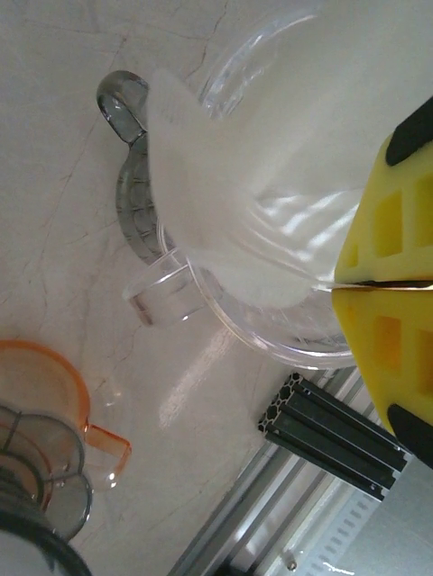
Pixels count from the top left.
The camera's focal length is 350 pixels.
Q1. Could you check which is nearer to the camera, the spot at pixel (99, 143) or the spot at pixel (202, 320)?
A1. It looks like the spot at pixel (99, 143) is nearer.

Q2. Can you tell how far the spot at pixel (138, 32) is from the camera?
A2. That's 232 mm.

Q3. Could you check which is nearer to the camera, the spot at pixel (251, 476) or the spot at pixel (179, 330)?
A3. The nearer one is the spot at pixel (179, 330).

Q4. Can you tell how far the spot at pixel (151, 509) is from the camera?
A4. Roughly 293 mm from the viewpoint.

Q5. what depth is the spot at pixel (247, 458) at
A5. Looks like 311 mm.

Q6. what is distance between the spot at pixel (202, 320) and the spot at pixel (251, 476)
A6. Looks like 154 mm.

